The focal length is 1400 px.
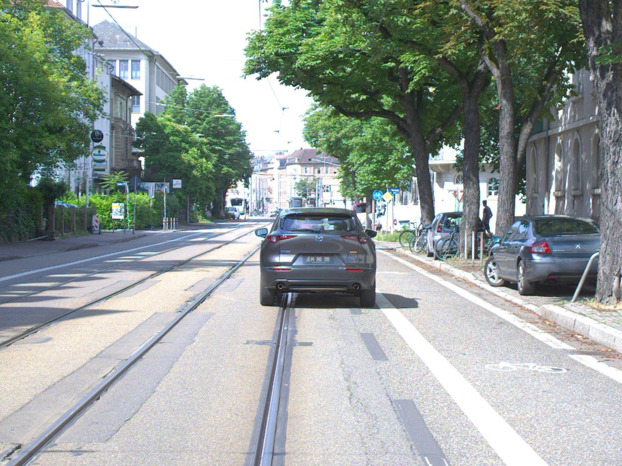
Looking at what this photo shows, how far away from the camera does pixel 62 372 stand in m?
12.9

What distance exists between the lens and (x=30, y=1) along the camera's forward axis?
58.9 m

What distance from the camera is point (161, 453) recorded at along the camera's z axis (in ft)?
29.0

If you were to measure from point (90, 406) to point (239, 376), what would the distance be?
2.31 m

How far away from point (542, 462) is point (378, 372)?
15.1 feet

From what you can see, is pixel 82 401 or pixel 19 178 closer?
pixel 82 401

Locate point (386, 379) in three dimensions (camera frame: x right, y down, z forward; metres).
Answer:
(0.68, 1.32, 12.72)

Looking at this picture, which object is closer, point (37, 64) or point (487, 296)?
point (487, 296)

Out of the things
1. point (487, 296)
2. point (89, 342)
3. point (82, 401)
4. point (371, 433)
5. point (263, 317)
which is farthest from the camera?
point (487, 296)

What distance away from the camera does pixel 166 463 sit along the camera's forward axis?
8.46 meters

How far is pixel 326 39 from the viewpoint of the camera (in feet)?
157

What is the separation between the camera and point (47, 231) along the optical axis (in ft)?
196

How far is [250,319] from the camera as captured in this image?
19239mm

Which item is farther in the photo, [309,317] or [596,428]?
[309,317]

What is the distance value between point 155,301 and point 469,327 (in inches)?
235

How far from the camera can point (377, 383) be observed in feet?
40.6

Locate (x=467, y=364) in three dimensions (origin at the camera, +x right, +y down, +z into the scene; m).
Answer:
(1.60, 1.34, 14.36)

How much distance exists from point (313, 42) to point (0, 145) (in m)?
12.5

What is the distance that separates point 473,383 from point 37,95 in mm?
42108

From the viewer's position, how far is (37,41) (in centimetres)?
5352

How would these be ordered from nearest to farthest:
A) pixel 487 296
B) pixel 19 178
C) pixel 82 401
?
pixel 82 401, pixel 487 296, pixel 19 178

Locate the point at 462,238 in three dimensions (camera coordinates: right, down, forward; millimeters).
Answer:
(4292, 156, 39566)

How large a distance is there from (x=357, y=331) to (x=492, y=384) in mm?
5137
